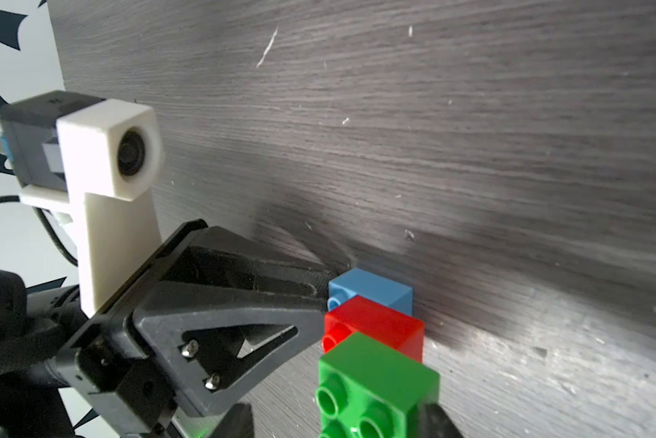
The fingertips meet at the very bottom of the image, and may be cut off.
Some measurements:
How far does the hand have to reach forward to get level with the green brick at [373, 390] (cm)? In the pointing direction, the distance still to close between the jaws and the green brick at [373, 390] is 0.6 centimetres.
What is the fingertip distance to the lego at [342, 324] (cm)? The lego at [342, 324] lies roughly 3.9 centimetres from the fingertips.
